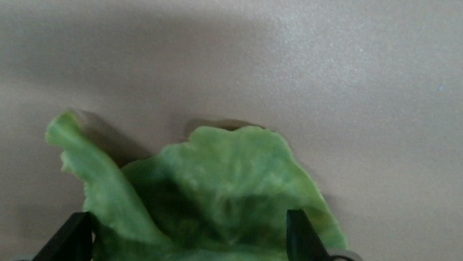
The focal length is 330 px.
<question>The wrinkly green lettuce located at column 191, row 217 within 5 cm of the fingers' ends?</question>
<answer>yes</answer>
